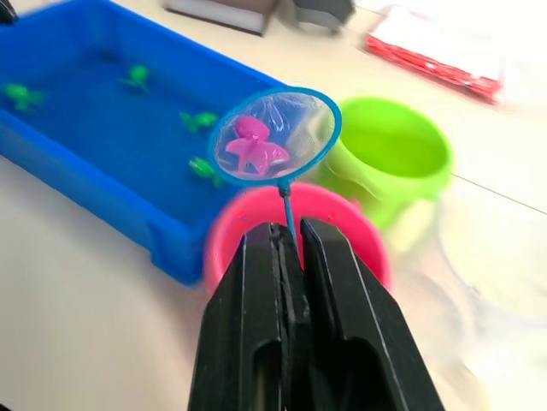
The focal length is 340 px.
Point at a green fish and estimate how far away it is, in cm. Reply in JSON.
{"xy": [23, 98], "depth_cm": 31.8}
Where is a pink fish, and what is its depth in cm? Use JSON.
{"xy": [251, 145], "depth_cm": 17.8}
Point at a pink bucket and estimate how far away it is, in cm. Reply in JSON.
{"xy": [244, 211], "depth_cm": 22.8}
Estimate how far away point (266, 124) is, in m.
0.181
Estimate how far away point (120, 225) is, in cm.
26.2
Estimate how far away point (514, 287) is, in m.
0.312
